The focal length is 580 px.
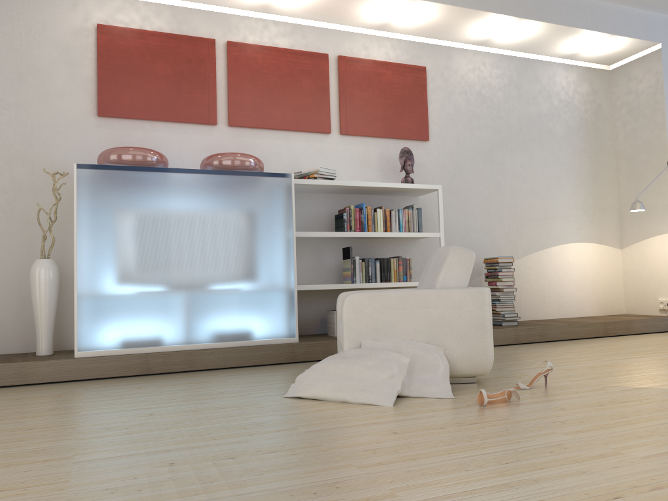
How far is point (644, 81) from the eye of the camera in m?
6.73

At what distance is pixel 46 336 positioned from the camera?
14.2 feet

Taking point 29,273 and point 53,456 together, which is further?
point 29,273

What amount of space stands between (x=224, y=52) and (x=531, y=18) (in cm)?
309

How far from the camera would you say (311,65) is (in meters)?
5.63

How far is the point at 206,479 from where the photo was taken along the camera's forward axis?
188cm

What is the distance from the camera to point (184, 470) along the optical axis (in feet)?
6.54

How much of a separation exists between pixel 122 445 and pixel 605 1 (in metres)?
6.45

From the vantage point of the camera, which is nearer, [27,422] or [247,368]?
[27,422]

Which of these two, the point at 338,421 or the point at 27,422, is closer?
the point at 338,421

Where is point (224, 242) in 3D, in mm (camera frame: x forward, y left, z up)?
(4552, 860, 64)

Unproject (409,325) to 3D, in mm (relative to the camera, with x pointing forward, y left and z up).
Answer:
(3398, -443, -443)

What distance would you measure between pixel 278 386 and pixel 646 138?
5.48 meters

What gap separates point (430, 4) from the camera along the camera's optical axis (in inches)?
215

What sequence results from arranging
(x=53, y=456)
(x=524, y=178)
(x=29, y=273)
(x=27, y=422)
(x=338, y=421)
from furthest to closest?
(x=524, y=178)
(x=29, y=273)
(x=27, y=422)
(x=338, y=421)
(x=53, y=456)

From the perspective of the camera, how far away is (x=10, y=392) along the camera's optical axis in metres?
3.71

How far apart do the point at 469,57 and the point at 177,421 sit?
520 centimetres

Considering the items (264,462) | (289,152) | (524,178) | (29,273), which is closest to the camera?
(264,462)

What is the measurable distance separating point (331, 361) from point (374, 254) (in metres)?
2.64

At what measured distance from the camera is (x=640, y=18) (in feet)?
21.1

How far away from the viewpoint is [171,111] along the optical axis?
5100 millimetres

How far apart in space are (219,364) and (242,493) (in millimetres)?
2765

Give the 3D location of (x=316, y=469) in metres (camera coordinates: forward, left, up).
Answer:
(1.96, 0.06, -0.74)
